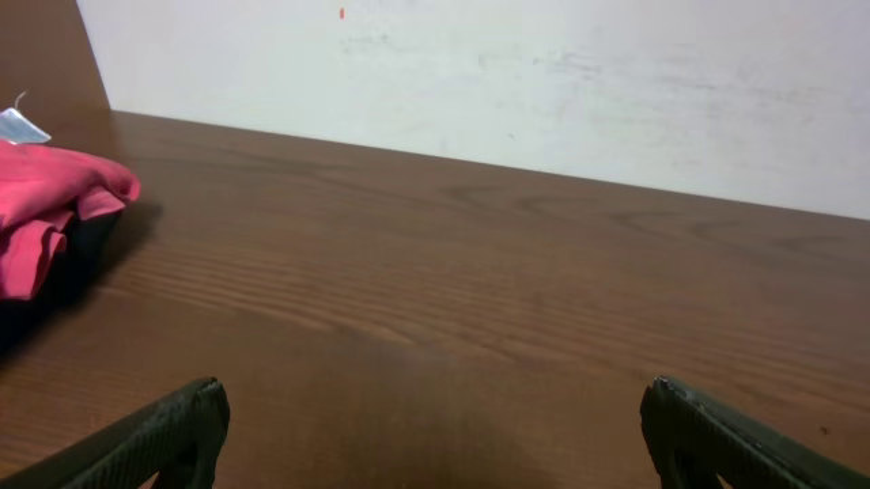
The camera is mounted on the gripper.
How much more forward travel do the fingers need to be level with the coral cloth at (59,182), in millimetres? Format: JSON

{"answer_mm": 228}

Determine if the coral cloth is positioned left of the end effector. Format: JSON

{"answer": true}

